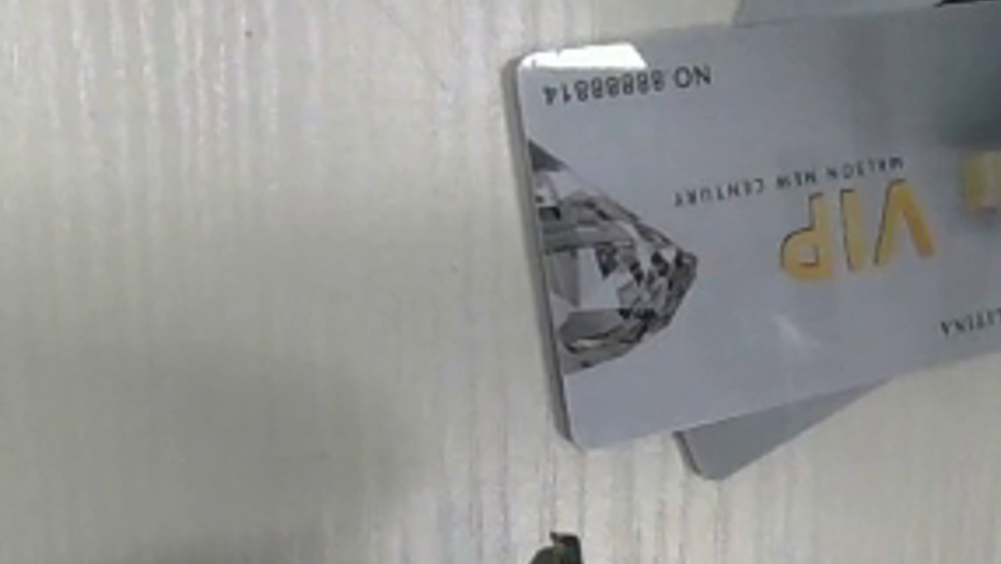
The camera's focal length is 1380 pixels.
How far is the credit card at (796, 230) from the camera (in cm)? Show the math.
Physical span ≈ 5.4 cm
Edge pixels: (767, 26), (820, 394)
Span in the image = sqrt((820 - 767)^2 + (394 - 26)^2) = 372 px
Distance from the camera = focal length * physical span / span in the image = 1380 * 5.4 / 372 = 20.0 cm
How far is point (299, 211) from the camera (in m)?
0.171
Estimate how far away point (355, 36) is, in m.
0.171
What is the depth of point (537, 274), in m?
0.186
